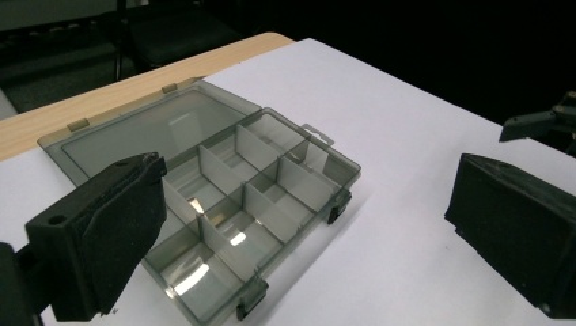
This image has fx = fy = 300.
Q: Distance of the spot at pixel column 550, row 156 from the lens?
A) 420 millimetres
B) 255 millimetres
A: A) 420 millimetres
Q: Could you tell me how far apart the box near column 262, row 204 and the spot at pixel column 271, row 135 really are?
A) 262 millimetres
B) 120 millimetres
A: B) 120 millimetres
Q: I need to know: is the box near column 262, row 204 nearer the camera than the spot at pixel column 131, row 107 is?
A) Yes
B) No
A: A) Yes
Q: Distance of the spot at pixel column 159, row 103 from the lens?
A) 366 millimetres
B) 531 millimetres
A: A) 366 millimetres
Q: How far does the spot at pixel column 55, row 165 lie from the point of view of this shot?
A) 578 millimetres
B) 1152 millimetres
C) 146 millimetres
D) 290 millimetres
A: D) 290 millimetres
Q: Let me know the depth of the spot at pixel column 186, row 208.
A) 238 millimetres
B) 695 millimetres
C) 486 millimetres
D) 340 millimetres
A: A) 238 millimetres
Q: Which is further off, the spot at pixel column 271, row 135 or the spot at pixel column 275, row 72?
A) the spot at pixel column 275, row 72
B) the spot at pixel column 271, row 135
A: A) the spot at pixel column 275, row 72
